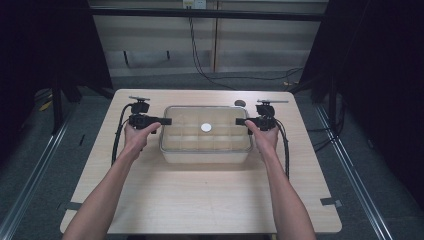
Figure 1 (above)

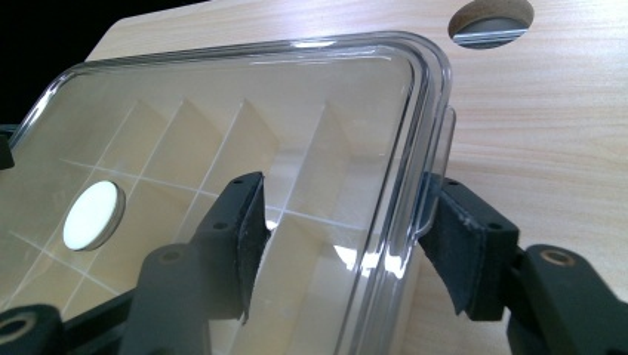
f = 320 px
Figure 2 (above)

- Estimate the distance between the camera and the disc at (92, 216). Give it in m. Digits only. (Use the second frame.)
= 0.15
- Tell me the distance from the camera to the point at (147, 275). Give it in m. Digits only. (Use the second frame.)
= 0.06
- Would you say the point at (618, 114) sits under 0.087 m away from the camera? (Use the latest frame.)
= No.
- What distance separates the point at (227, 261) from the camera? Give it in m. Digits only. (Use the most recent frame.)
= 0.07
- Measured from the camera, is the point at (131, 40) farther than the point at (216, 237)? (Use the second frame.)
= Yes.
